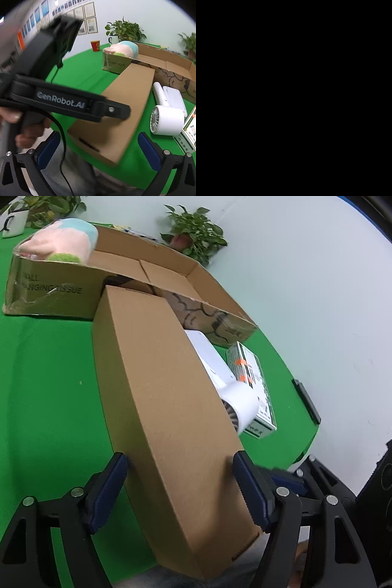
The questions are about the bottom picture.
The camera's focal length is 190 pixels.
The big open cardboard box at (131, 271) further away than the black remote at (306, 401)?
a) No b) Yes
a

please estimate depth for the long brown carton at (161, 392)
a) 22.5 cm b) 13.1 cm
b

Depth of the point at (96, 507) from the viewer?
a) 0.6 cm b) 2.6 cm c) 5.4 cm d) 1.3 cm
c

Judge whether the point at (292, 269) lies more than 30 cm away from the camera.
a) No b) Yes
b

